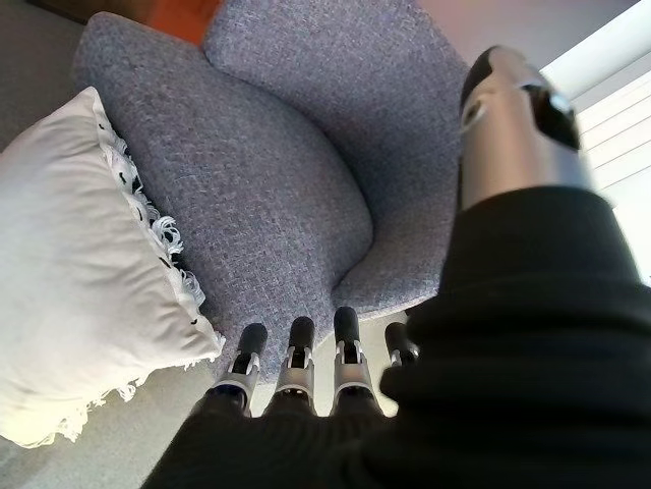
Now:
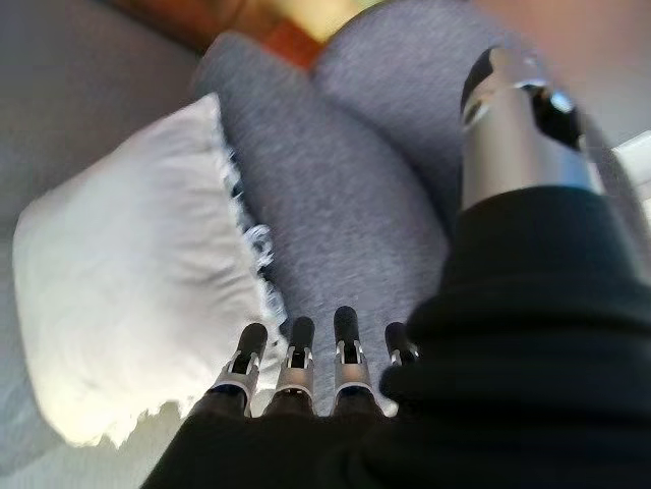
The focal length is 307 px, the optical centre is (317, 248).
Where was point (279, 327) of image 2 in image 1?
[198, 308]
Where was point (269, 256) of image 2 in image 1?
[179, 244]
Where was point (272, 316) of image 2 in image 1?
[189, 299]
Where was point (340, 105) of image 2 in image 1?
[240, 78]
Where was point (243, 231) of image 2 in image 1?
[149, 224]
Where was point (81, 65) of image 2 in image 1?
out of view
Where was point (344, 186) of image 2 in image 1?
[248, 166]
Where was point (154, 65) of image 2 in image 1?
[30, 44]
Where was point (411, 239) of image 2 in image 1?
[323, 206]
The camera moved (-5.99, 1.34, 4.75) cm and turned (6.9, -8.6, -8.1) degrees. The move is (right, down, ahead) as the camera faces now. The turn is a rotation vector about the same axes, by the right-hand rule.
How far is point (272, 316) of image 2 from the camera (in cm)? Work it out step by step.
In image 1: (189, 299)
Lens distortion: small
Corrected for the turn = (189, 299) rotated by (-6.9, 8.6, 8.1) degrees = (230, 319)
Disparity in x = 230 - 272 = -42 px
Pixels from centre = 230 - 317 = -87 px
Depth = (focal length × move right - pixels from centre × move ahead) / disparity = (307 × (-5.99) - (-87) × 4.75) / (-42) = (-1838.93 - (-413.25)) / (-42) = -1425.68 / (-42) = 33.9 cm
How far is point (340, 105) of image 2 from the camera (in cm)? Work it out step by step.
In image 1: (240, 78)
Lens distortion: small
Corrected for the turn = (240, 78) rotated by (-6.9, 8.6, 8.1) degrees = (311, 121)
Disparity in x = 311 - 340 = -29 px
Pixels from centre = 311 - 317 = -6 px
Depth = (focal length × move right - pixels from centre × move ahead) / disparity = (307 × (-5.99) - (-6) × 4.75) / (-29) = (-1838.93 - (-28.5)) / (-29) = -1810.43 / (-29) = 62.4 cm
